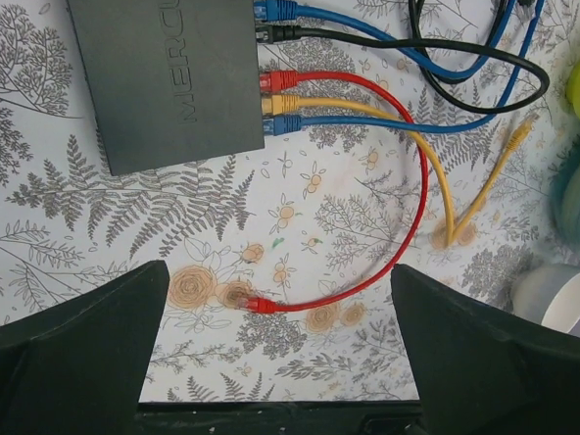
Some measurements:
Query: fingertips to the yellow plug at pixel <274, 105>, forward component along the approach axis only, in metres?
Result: 0.150
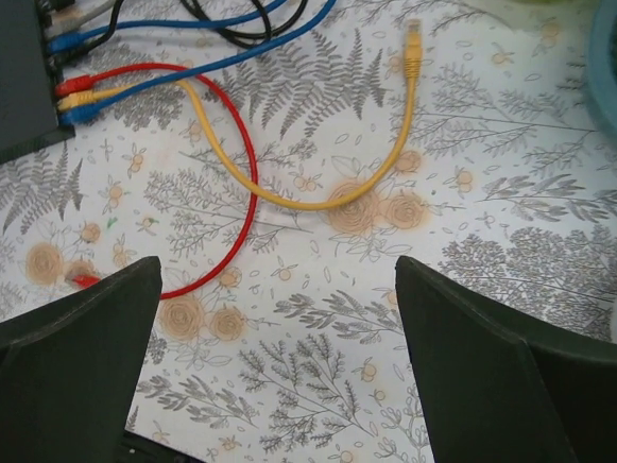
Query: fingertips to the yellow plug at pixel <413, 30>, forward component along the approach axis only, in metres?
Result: 0.238
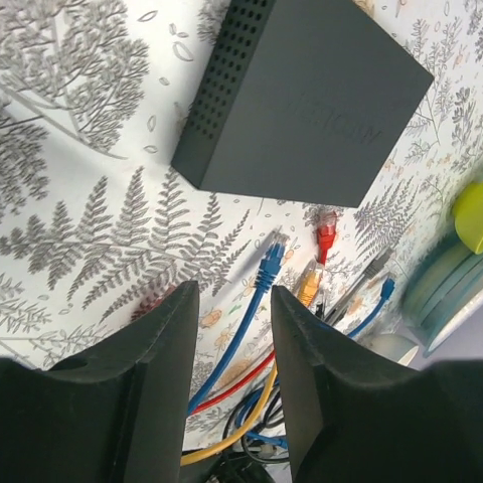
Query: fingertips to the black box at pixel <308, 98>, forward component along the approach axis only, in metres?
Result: 0.094
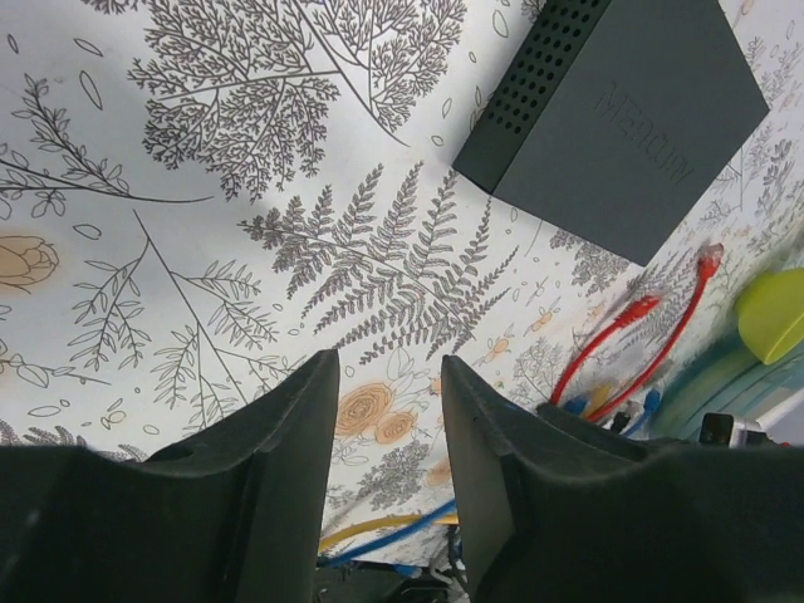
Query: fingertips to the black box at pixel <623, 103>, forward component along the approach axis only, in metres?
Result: 0.099
